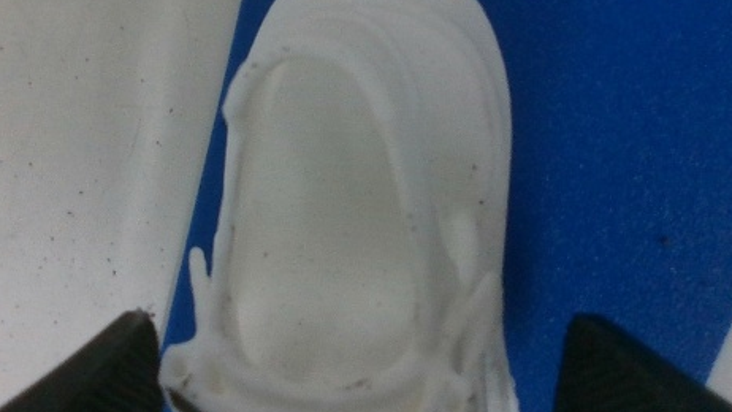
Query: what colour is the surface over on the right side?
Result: the surface on the right is blue.
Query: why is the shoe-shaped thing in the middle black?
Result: it's not black, it's white
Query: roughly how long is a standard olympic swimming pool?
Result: an olympic swimming pool is 50 metres long.
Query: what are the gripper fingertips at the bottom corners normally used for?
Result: they're used for grabbing and holding things.
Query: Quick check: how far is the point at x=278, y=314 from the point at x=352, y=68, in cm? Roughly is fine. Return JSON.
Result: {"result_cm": 5}
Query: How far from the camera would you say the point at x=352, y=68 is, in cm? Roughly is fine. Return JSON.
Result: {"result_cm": 13}
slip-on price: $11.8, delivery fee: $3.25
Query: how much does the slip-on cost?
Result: $11.8
